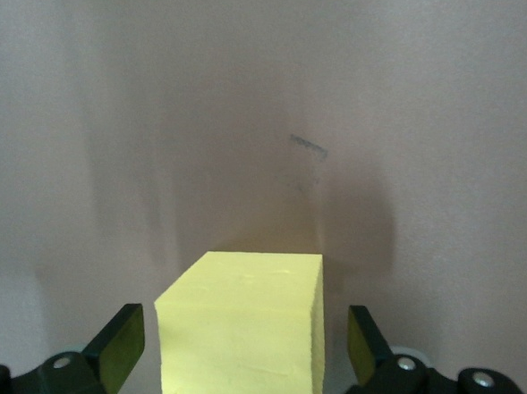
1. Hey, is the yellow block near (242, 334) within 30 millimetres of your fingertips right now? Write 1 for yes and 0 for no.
0
